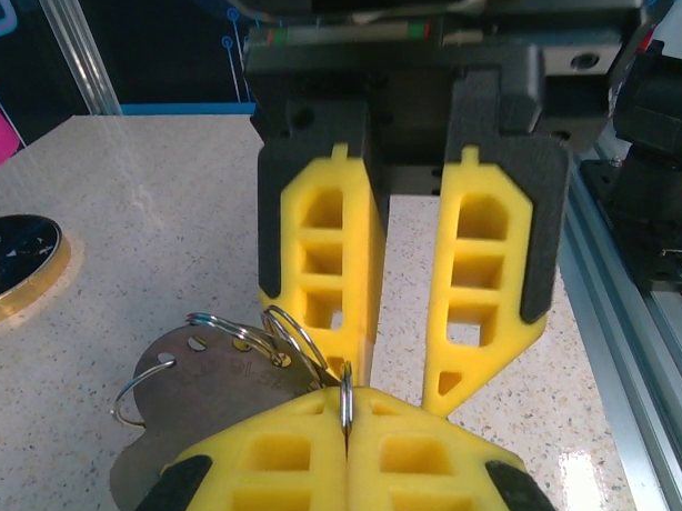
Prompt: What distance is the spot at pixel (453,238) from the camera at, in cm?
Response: 9.4 cm

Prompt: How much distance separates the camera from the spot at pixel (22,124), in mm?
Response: 639 mm

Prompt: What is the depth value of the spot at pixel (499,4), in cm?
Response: 9.5 cm

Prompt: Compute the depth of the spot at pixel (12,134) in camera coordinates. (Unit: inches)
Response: 11.3 in

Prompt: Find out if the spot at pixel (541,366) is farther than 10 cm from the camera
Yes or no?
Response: Yes

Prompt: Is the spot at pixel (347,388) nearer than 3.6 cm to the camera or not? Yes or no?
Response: No

